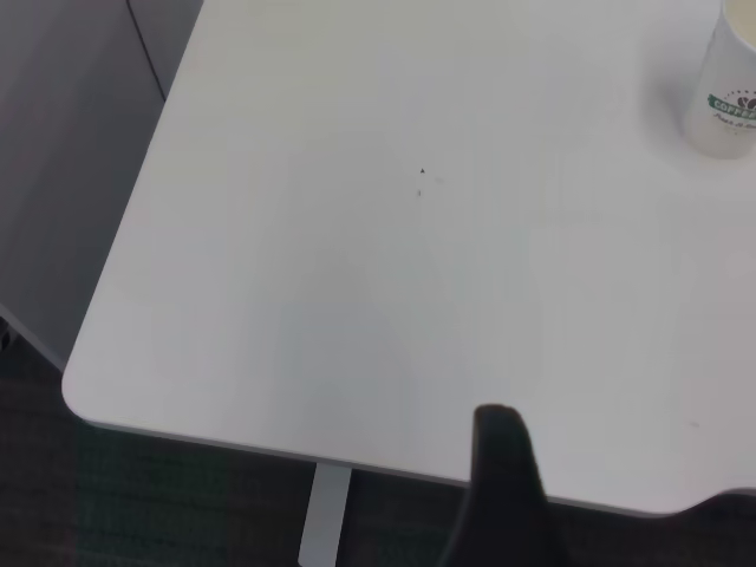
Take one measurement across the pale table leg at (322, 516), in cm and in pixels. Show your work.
Real size ≈ 5.8 cm
Edges: (307, 514), (342, 520)
Apparent size = √((342 - 307)² + (520 - 514)²) = 36 px
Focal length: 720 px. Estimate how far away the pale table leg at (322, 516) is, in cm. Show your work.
Depth = focal length × real size / apparent size = 720 × 5.8 / 36 = 116.0 cm
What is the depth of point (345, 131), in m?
0.588
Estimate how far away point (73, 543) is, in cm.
118.9
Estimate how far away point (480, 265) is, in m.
0.533
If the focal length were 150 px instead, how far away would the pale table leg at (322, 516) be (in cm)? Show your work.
Depth = focal length × real size / apparent size = 150 × 5.8 / 36 = 24.2 cm
